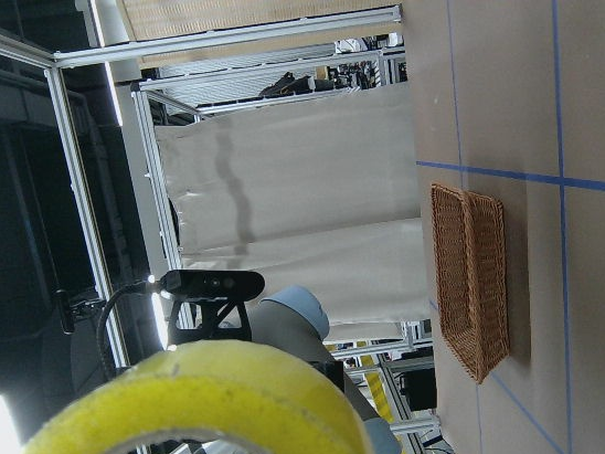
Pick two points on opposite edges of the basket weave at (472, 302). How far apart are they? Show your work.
Real span ≈ 32.2 cm
Opposite edges: (466, 192), (478, 382)
Span in the image = √((478 − 466)² + (382 − 192)²) = 190 px
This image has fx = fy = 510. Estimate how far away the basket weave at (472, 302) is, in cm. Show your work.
Distance = focal length × real span ÷ span in the image = 510 × 32.2 ÷ 190 = 86.4 cm
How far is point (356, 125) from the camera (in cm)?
189.2
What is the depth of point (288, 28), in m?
1.29
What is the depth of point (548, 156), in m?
0.66
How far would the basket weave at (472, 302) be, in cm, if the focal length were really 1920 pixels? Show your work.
Distance = focal length × real span ÷ span in the image = 1920 × 32.2 ÷ 190 = 325.4 cm
